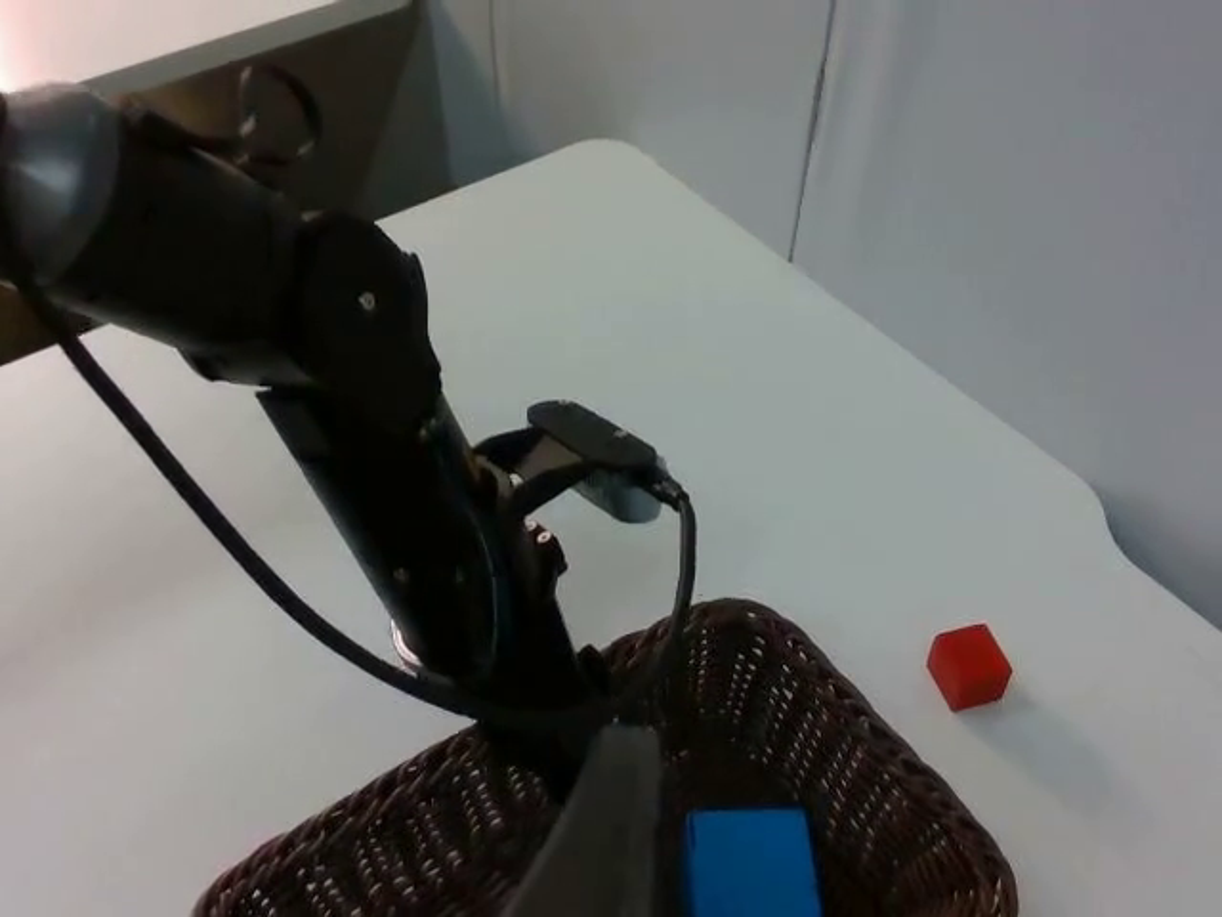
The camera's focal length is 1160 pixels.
> how far the basket at (x=879, y=812) from the red block at (x=969, y=667)
(Unit: inches) Tell me briefly.
Around 4.0 in.
> I need the width of the red block at (x=969, y=667). (Unit: inches) Tell me briefly.
roughly 1.4 in
> What's the range from the camera to the blue block at (x=749, y=866)? (Unit: inches) Tell me briefly.
Depth: 18.3 in.
> Compute the depth of the red block at (x=969, y=667) in camera coordinates. (Unit: inches) Tell me briefly.
Looks like 22.7 in.
